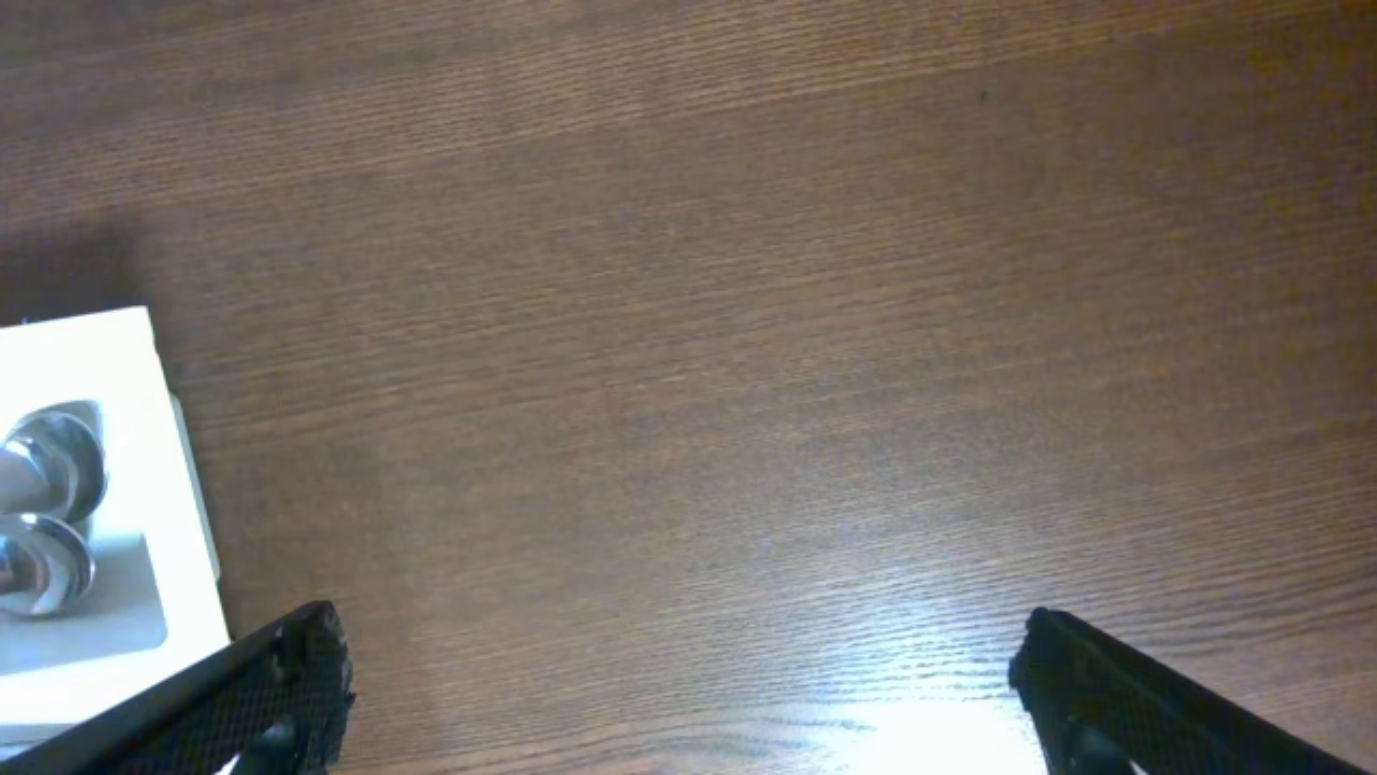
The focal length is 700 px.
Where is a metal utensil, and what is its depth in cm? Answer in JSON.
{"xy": [46, 552], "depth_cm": 24.8}
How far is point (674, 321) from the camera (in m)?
0.29
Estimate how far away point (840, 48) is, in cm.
29.0
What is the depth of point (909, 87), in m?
0.29
